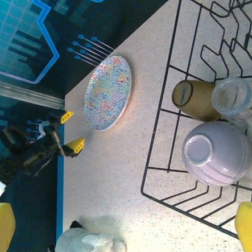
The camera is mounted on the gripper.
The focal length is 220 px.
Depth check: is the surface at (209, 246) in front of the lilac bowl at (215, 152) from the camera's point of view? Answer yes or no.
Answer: no
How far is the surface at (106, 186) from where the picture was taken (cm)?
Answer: 66.6 cm
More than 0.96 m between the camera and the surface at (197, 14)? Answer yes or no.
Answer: no
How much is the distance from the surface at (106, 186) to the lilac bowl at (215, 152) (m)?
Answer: 0.405 m
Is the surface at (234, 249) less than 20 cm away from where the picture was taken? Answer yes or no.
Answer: no
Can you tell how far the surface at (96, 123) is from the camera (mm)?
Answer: 747 mm
